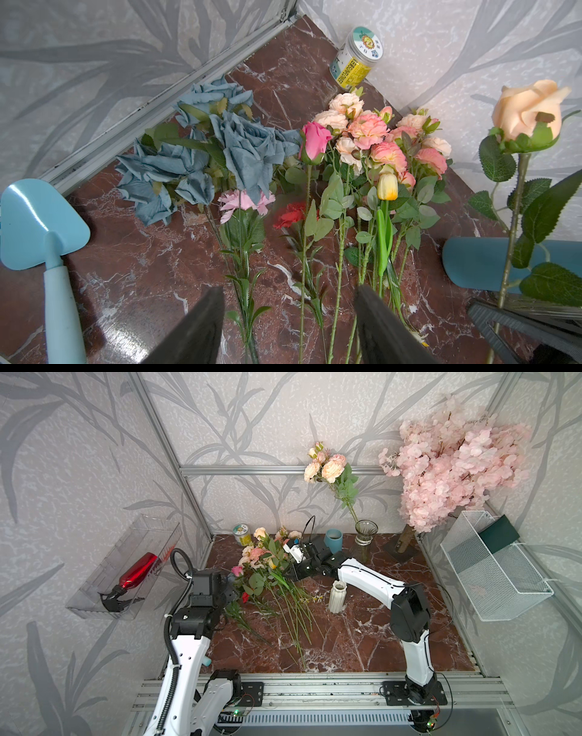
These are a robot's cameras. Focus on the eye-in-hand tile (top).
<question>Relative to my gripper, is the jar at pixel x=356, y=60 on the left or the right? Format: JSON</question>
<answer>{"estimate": "right"}</answer>
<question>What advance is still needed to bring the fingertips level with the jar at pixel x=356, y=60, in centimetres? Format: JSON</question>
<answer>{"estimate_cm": 41.5}</answer>
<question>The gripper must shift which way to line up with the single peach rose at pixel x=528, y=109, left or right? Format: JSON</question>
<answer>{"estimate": "right"}</answer>
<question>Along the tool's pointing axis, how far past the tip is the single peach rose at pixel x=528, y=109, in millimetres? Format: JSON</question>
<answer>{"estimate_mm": 119}</answer>
